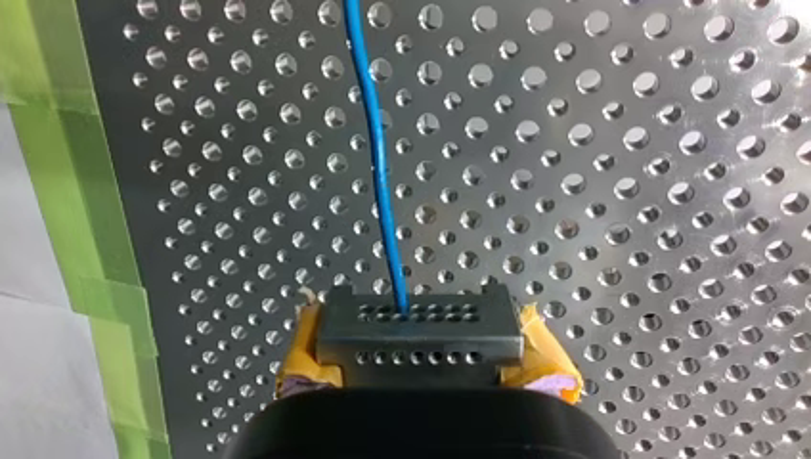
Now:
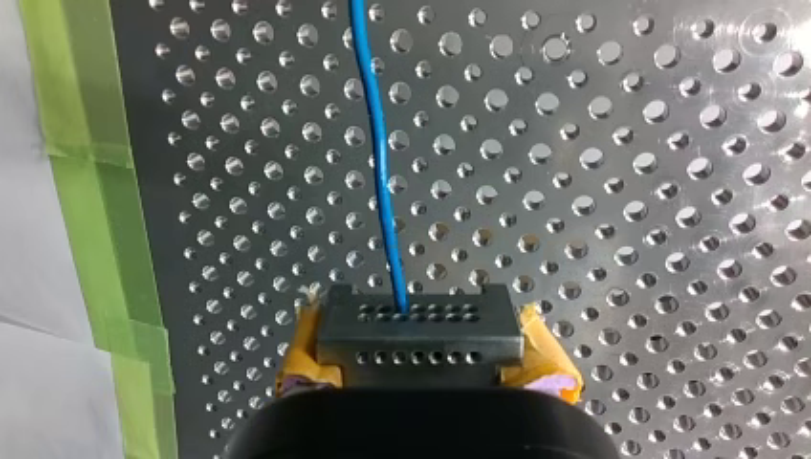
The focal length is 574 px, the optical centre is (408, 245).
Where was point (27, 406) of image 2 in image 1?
[7, 376]
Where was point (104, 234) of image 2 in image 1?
[72, 189]
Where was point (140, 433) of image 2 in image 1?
[125, 399]
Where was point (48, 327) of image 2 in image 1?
[22, 292]
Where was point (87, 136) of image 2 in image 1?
[47, 82]
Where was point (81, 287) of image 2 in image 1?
[53, 248]
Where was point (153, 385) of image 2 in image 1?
[135, 348]
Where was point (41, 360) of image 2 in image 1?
[17, 327]
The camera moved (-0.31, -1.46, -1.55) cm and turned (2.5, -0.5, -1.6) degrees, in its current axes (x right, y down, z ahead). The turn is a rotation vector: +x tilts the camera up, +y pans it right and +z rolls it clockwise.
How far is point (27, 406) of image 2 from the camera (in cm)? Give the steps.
In image 1: (7, 376)
Lens distortion: small
Without the rotation = (7, 376) rotated by (-2.5, 0.5, 1.6) degrees = (6, 390)
Parallax in x = 6 - 27 = -21 px
Pixels from centre = 6 - 408 = -402 px
Depth = (focal length * move right - pixels from centre * move ahead) / parallax = (574 * (-0.31) - (-402) * (-1.55)) / (-21) = (-177.94 - 623.1) / (-21) = -801.04 / (-21) = 38.1 cm
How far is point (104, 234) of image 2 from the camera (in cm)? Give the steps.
In image 1: (72, 189)
Lens distortion: small
Without the rotation = (72, 189) rotated by (-2.5, 0.5, 1.6) degrees = (81, 205)
Parallax in y = 205 - 234 = -29 px
Pixels from centre = 205 - 245 = -40 px
Depth = (focal length * move down - pixels from centre * move ahead) / parallax = (574 * (-1.46) - (-40) * (-1.55)) / (-29) = (-838.04 - 62) / (-29) = -900.04 / (-29) = 31.0 cm
